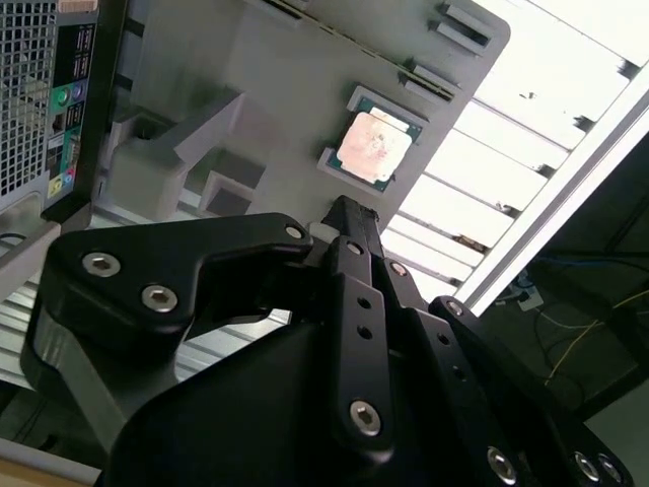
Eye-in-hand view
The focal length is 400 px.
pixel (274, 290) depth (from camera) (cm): 11.5
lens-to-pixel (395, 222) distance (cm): 33.5
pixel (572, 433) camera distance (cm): 8.3
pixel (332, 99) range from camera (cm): 28.1
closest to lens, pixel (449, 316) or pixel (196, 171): pixel (449, 316)
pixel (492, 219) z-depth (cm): 32.8
